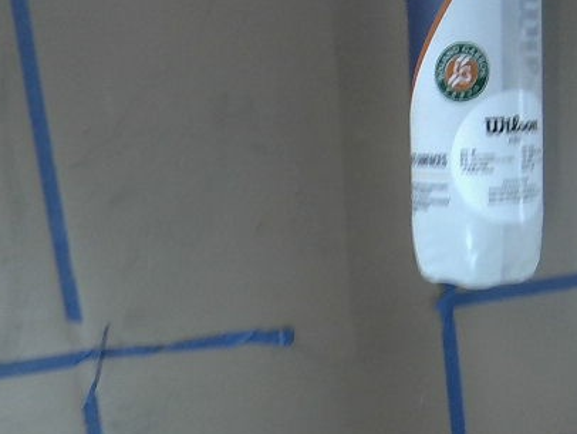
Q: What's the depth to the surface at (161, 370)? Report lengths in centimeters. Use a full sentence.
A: Seen from the camera, the surface at (161, 370) lies at a depth of 42.8 cm.
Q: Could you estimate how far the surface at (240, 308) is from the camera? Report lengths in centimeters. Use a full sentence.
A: By my estimate, the surface at (240, 308) is 42.5 cm from the camera.
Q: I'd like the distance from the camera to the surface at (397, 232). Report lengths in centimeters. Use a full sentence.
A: Measured from the camera, the surface at (397, 232) is 42.4 cm away.
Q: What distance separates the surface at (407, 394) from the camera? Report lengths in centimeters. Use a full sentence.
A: The surface at (407, 394) lies at roughly 43.9 cm from the camera.
